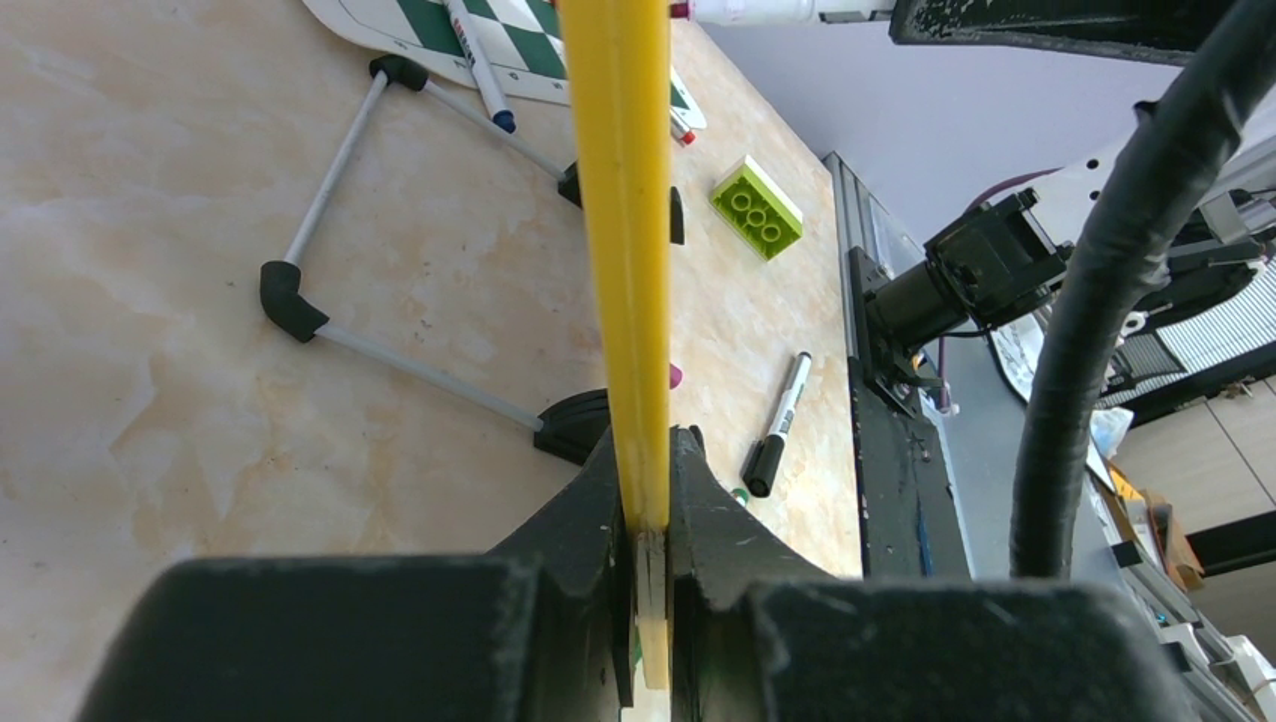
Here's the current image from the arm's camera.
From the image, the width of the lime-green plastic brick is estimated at 4.2 centimeters.
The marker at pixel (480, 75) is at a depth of 32.3 centimeters.
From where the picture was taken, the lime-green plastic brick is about 46.6 centimeters away.
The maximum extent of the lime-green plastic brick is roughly 6.9 centimeters.
